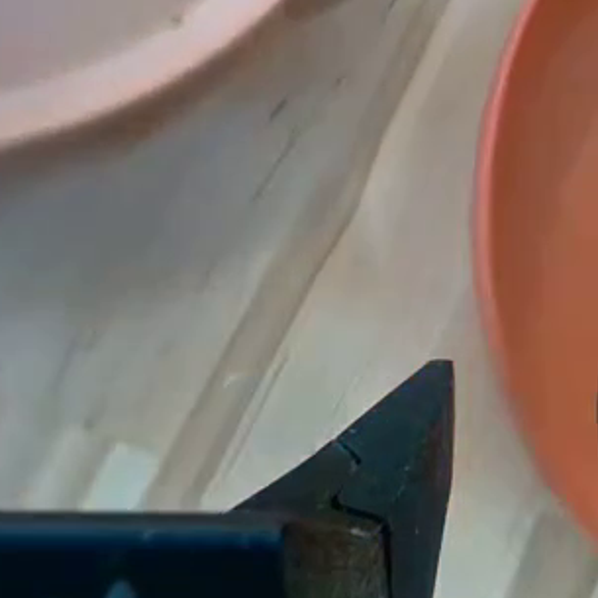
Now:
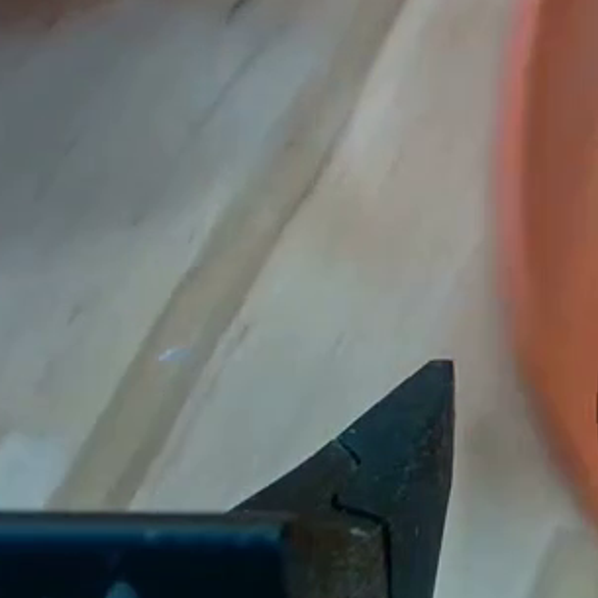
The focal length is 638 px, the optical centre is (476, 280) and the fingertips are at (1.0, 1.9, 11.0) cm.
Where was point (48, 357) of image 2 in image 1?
[143, 385]
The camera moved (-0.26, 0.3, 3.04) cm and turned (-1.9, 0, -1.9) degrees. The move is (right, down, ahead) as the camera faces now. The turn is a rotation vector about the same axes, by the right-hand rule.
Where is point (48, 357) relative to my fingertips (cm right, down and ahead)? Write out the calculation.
Match in image 1: (143, 385)
Lens distortion: small
Corrected for the turn = (143, 385) rotated by (1.9, 0, 1.9) degrees = (142, 352)
Parallax in x = 142 − 48 = 94 px
Pixels from centre = 142 − 476 = -334 px
Depth = (focal length × move right − pixels from centre × move ahead) / parallax = (638 × (-0.26) − (-334) × 3.04) / 94 = (-165.88 − (-1015.36)) / 94 = 849.48 / 94 = 9.0 cm
Right of the camera = (x − centre x) × depth / focal length = (48 − 476) × 9.0 / 638 = -6.0 cm
Down from the camera = (y − centre y) × depth / focal length = (357 − 280) × 9.0 / 638 = 1.1 cm
Offset = (right, down, depth) − fingertips = (-6.0, 1.1, 9.0) − (1.0, 1.9, 11.0) = (-7.0, -0.8, -2.0) cm
Between the fingers? no
